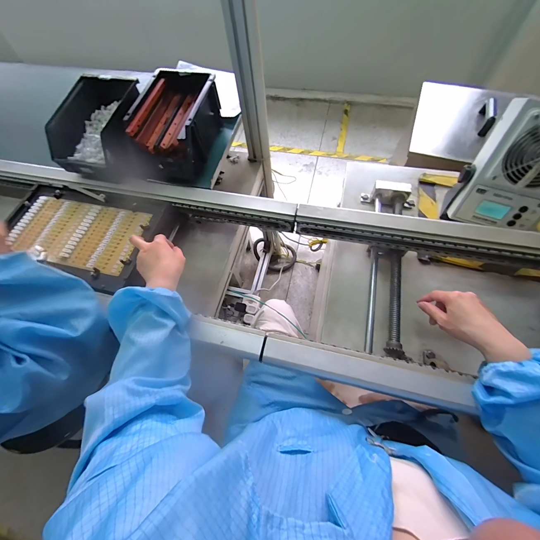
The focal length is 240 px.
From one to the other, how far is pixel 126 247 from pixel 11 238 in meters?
0.28

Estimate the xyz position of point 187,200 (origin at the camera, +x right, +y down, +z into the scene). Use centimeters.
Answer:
(-19.1, -16.0, 55.8)

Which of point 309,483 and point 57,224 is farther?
point 57,224

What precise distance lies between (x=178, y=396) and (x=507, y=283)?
0.70 m

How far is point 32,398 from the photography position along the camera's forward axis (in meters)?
0.37

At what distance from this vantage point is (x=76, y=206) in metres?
0.58

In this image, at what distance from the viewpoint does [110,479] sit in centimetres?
19.3

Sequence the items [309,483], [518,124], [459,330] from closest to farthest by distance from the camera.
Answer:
[309,483] → [459,330] → [518,124]

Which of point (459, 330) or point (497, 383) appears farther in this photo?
point (459, 330)

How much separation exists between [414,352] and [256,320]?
0.40 metres

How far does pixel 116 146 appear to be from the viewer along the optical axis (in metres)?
0.54

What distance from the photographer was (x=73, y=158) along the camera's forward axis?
593 mm

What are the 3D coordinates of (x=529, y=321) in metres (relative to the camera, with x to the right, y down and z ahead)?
(0.535, 0.107, 0.499)

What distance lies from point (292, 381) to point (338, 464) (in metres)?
0.33

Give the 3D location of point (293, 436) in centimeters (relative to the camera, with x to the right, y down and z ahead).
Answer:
(2.8, 19.7, 28.7)

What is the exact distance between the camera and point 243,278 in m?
1.29

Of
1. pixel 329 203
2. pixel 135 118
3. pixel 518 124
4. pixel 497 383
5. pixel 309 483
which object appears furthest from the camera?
pixel 329 203

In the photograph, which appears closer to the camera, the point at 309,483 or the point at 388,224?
the point at 309,483

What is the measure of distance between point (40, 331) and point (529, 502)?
67.8 centimetres

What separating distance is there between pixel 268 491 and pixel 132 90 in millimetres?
788

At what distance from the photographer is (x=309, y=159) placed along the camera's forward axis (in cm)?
167.0

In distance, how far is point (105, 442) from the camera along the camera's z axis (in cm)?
25.9

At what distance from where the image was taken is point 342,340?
1.641ft
